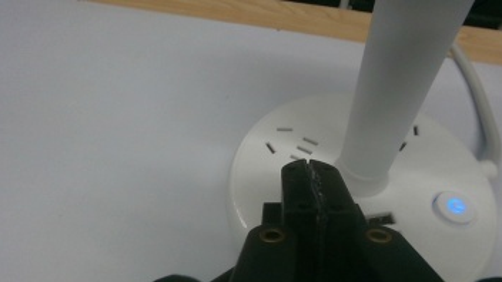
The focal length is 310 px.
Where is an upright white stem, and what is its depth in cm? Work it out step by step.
Pixel: (404, 79)
Edges: (361, 68), (424, 99)
Span in pixels = √((424 − 361)² + (99 − 68)²) = 70 px
Real span ≈ 2.1 cm
Depth = focal length × real span / span in pixels = 310 × 2.1 / 70 = 9.3 cm
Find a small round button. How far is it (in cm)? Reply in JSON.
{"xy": [454, 207], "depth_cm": 12.6}
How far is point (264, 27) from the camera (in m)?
0.30
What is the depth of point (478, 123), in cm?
20.2
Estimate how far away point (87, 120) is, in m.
0.20
